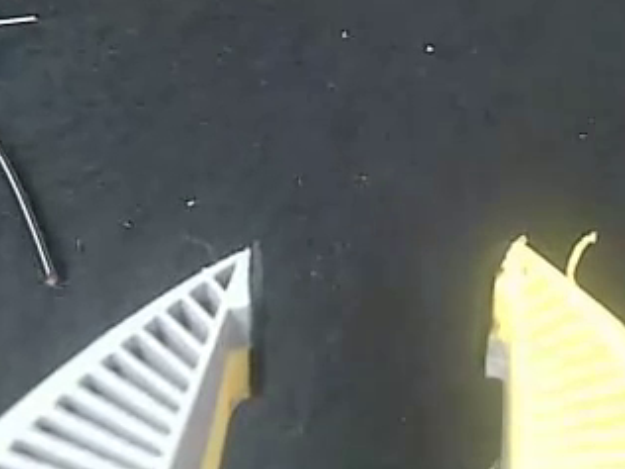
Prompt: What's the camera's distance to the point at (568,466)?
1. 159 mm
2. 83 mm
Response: 2

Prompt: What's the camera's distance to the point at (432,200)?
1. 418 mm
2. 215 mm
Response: 2

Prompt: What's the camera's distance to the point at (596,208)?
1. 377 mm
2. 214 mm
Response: 2

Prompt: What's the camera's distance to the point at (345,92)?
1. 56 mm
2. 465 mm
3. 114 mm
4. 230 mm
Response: 4

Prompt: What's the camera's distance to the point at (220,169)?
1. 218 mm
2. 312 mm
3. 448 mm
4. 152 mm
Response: 1

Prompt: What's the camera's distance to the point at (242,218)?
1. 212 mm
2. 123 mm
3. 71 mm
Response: 1

